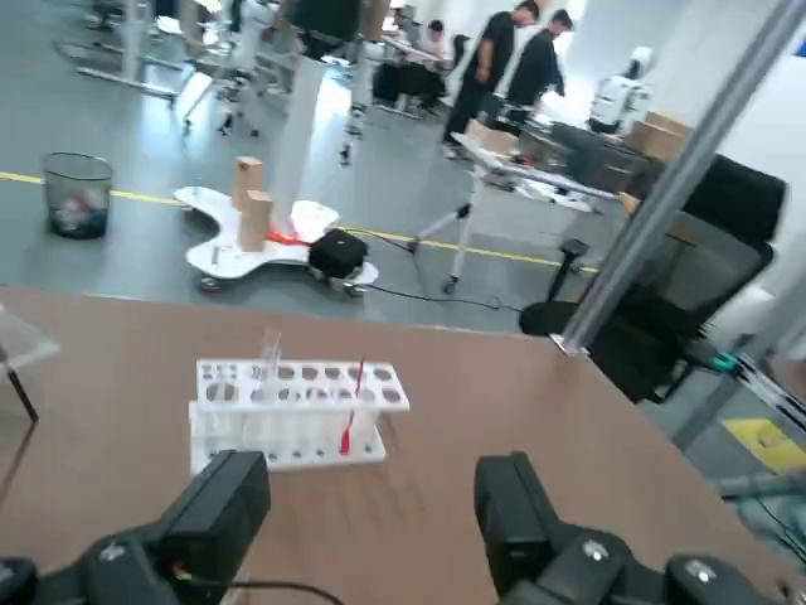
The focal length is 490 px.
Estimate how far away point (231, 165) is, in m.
3.21
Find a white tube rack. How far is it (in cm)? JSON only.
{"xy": [290, 410], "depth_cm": 48.3}
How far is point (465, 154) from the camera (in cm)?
573.1
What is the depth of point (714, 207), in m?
1.82
